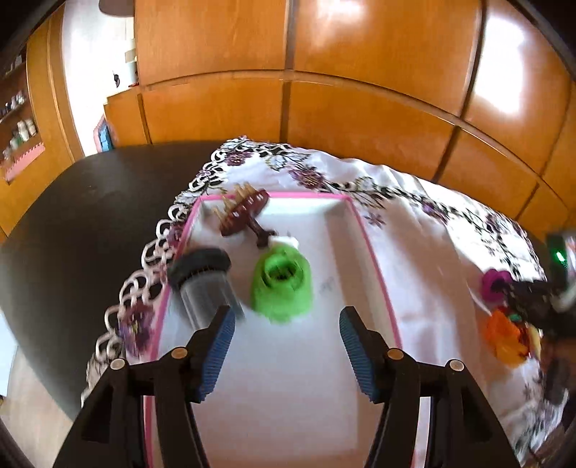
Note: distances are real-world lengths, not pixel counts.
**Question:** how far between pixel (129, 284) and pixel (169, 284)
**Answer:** Around 8.2 cm.

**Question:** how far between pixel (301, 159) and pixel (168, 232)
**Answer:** Around 26.2 cm.

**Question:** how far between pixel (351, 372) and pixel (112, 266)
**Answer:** Around 29.2 cm.

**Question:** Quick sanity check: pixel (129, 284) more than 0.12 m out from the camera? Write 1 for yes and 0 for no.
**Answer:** 1

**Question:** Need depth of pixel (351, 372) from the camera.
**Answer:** That's 16.0 cm.

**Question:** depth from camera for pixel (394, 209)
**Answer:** Looks like 30.7 cm.

